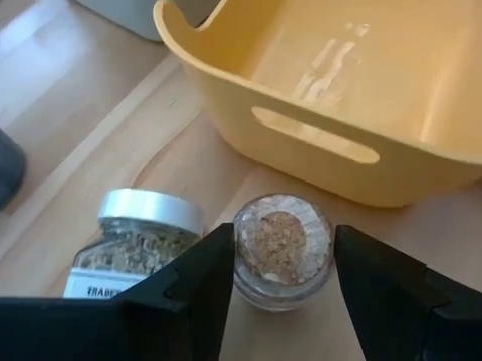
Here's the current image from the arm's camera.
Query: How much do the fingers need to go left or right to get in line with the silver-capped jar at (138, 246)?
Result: 0.050 m to the left
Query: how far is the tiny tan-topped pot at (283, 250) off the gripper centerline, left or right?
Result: 0.002 m to the right
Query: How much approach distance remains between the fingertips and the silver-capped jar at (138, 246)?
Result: 0.010 m
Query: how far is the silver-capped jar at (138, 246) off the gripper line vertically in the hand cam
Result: 0.008 m down
